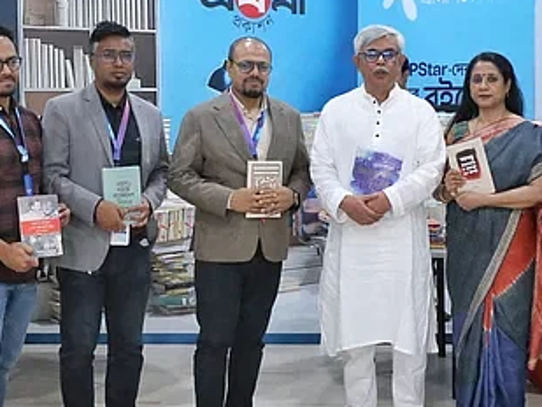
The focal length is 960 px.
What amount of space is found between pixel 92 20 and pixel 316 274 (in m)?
2.12

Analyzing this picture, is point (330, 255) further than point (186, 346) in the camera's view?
No

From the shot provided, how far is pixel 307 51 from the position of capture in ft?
20.1

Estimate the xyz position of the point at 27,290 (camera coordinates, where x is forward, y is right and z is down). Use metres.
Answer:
(3.63, -0.89, 0.32)

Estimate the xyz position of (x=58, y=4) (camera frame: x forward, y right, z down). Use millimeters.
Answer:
(5635, -1222, -1156)

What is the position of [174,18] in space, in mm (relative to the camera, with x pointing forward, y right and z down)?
(5776, -572, -1110)

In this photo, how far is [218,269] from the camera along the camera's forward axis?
384 centimetres

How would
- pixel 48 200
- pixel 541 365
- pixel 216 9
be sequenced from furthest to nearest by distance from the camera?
pixel 216 9 → pixel 541 365 → pixel 48 200

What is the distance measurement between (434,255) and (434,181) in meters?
1.28

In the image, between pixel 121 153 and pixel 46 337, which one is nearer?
pixel 121 153

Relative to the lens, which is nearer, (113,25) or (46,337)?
(113,25)

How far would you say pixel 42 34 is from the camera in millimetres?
5635

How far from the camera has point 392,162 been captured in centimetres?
378

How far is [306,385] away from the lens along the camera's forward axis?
5053mm

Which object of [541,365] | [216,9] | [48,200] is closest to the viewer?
[48,200]

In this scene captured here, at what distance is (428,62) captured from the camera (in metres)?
5.97

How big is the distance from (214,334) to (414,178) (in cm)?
101

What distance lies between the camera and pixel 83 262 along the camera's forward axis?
3747 millimetres

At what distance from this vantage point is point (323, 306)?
13.0ft

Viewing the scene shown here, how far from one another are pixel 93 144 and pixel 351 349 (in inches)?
51.7

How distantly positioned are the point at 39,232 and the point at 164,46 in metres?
2.53

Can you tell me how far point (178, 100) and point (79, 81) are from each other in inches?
22.9

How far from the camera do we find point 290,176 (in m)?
3.99
